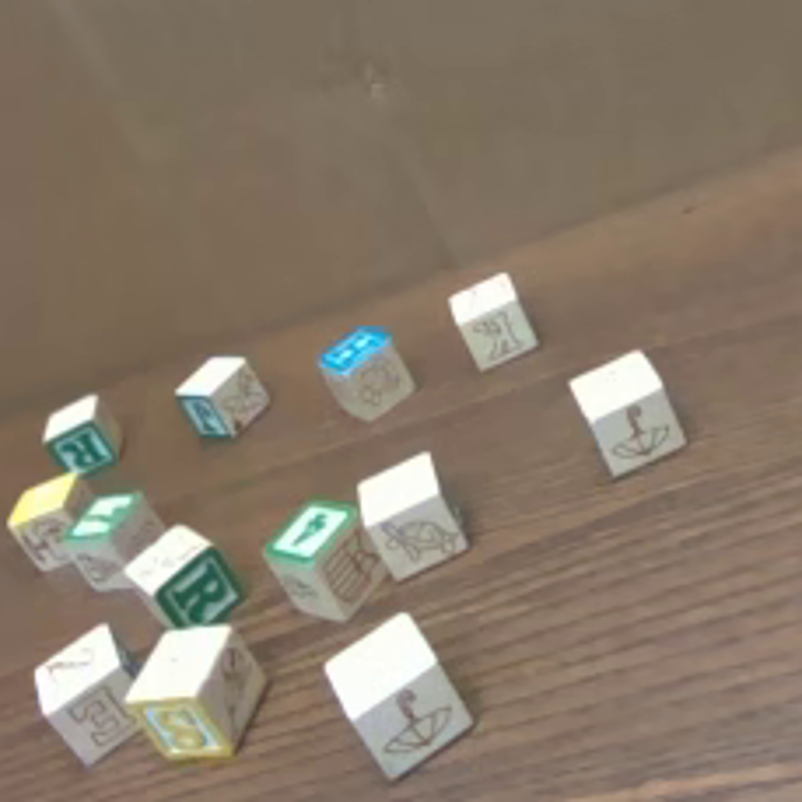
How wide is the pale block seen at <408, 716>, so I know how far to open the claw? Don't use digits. Three centimetres
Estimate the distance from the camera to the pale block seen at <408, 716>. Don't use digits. Thirty-three centimetres
